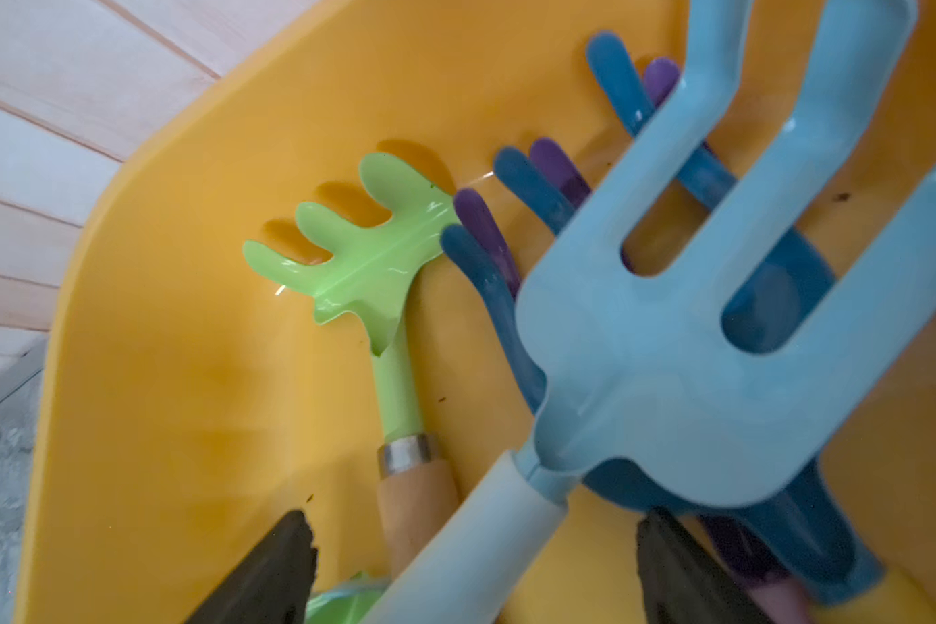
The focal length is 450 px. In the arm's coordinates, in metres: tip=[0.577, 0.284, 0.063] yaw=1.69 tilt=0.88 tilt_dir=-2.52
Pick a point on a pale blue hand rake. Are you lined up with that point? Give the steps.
Pale blue hand rake: pixel (665, 384)
Spot straight below the gripper: (482, 536)
Gap right in the picture ≈ 0.038 m
Gap up in the picture ≈ 0.029 m
Picture right, in the arm's axes = (cos(yaw), sin(yaw)) = (cos(1.69), sin(1.69)) = (-0.119, 0.993)
Picture up, in the arm's axes = (-sin(yaw), cos(yaw)) = (-0.993, -0.119)
Move = gap right × picture right + gap up × picture up = 0.038 × (-0.119, 0.993) + 0.029 × (-0.993, -0.119) = (-0.033, 0.034) m
New position = tip + move = (0.577, 0.284) + (-0.033, 0.034) = (0.544, 0.318) m
Length of the move = √((-0.033)² + 0.034²) = 0.047 m
Lined up (within 0.02 m)? 0.047 ≥ 0.02, so no
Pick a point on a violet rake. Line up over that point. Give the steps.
Violet rake: pixel (489, 231)
Spot straight below the gripper: (482, 536)
Gap right in the picture ≈ -0.008 m
Gap up in the picture ≈ 0.071 m
Picture right, in the arm's axes = (cos(yaw), sin(yaw)) = (cos(1.69), sin(1.69)) = (-0.119, 0.993)
Picture up, in the arm's axes = (-sin(yaw), cos(yaw)) = (-0.993, -0.119)
Move = gap right × picture right + gap up × picture up = -0.008 × (-0.119, 0.993) + 0.071 × (-0.993, -0.119) = (-0.070, -0.016) m
New position = tip + move = (0.577, 0.284) + (-0.070, -0.016) = (0.507, 0.268) m
Length of the move = √((-0.070)² + (-0.016)²) = 0.072 m
Lined up before moving (within 0.02 m)? 0.072 ≥ 0.02, so no
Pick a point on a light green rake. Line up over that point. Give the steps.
Light green rake: pixel (369, 271)
Spot straight below the gripper: (482, 536)
Gap right in the picture ≈ -0.059 m
Gap up in the picture ≈ 0.069 m
Picture right, in the arm's axes = (cos(yaw), sin(yaw)) = (cos(1.69), sin(1.69)) = (-0.119, 0.993)
Picture up, in the arm's axes = (-sin(yaw), cos(yaw)) = (-0.993, -0.119)
Move = gap right × picture right + gap up × picture up = -0.059 × (-0.119, 0.993) + 0.069 × (-0.993, -0.119) = (-0.061, -0.067) m
New position = tip + move = (0.577, 0.284) + (-0.061, -0.067) = (0.516, 0.217) m
Length of the move = √((-0.061)² + (-0.067)²) = 0.091 m
Lined up before moving (within 0.02 m)? 0.091 ≥ 0.02, so no
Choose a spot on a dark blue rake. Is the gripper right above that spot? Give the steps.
Dark blue rake: pixel (615, 75)
Spot straight below the gripper: (482, 536)
Gap right in the picture ≈ 0.032 m
Gap up in the picture ≈ 0.102 m
Picture right, in the arm's axes = (cos(yaw), sin(yaw)) = (cos(1.69), sin(1.69)) = (-0.119, 0.993)
Picture up, in the arm's axes = (-sin(yaw), cos(yaw)) = (-0.993, -0.119)
Move = gap right × picture right + gap up × picture up = 0.032 × (-0.119, 0.993) + 0.102 × (-0.993, -0.119) = (-0.105, 0.020) m
New position = tip + move = (0.577, 0.284) + (-0.105, 0.020) = (0.472, 0.304) m
Length of the move = √((-0.105)² + 0.020²) = 0.107 m
Lined up (within 0.02 m)? 0.107 ≥ 0.02, so no
